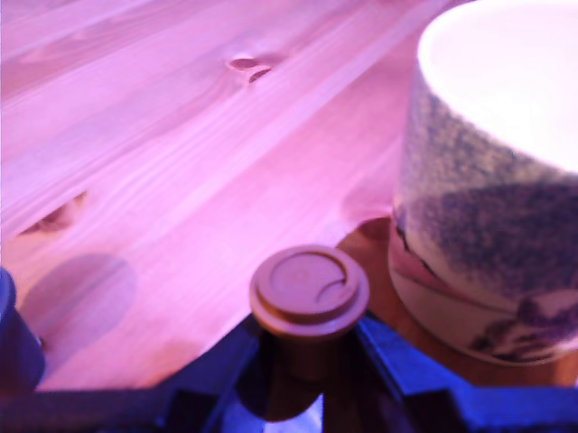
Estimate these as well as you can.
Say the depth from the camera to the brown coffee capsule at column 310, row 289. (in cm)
9.5
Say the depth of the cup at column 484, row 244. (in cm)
9.1
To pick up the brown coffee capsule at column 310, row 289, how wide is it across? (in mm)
26
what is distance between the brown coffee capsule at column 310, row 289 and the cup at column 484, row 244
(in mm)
40
